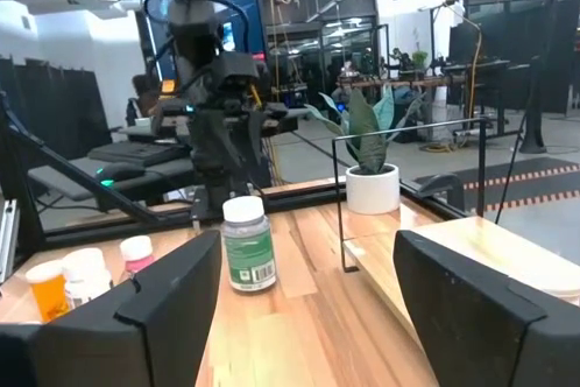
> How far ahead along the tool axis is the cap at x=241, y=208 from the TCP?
about 12.7 in
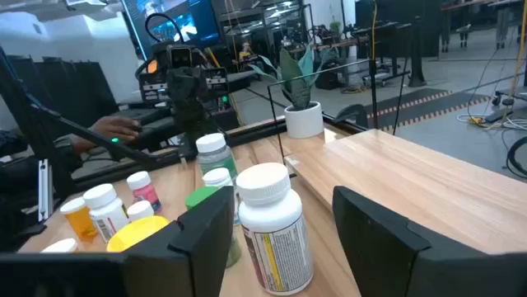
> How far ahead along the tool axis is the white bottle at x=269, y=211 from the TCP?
about 4.4 in
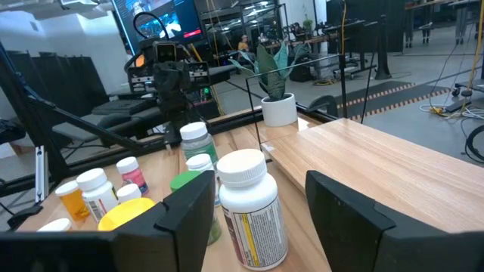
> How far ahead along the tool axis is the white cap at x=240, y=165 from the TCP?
about 4.8 in
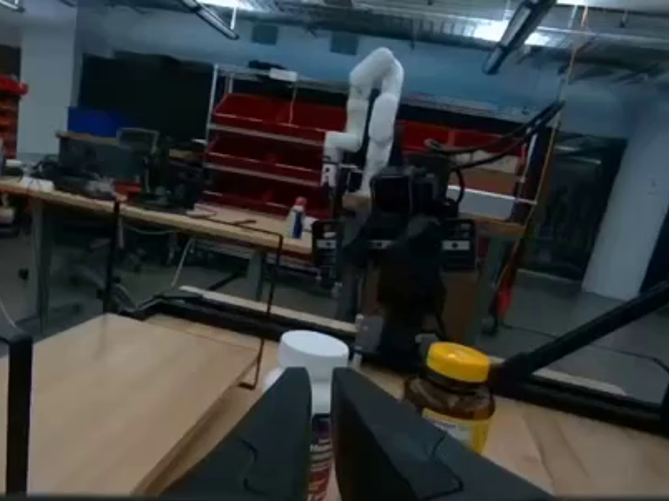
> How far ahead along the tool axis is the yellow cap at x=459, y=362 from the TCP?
about 10.7 in
